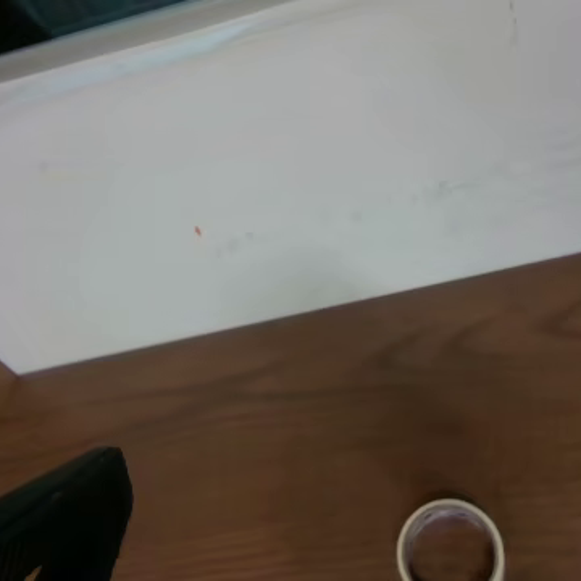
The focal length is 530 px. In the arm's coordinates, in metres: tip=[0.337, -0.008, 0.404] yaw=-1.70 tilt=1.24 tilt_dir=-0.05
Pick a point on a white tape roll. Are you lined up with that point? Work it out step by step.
White tape roll: pixel (443, 509)
Going straight down, the gripper lands: below the image
Offset right in the image ≈ -0.009 m
Offset up in the image ≈ 0.150 m
Image right, in the arm's axes = (cos(yaw), sin(yaw)) = (cos(-1.70), sin(-1.70)) = (-0.129, -0.992)
Image up, in the arm's axes = (-sin(yaw), cos(yaw)) = (0.992, -0.129)
Move = offset right · image right + offset up · image up = -0.009 · (-0.129, -0.992) + 0.150 · (0.992, -0.129) = (0.150, -0.010) m
New position = tip + move = (0.337, -0.008) + (0.150, -0.010) = (0.487, -0.018) m
Distance to move = √(0.150² + (-0.010)²) = 0.150 m
Lined up (within 0.02 m)? 0.150 ≥ 0.02, so no
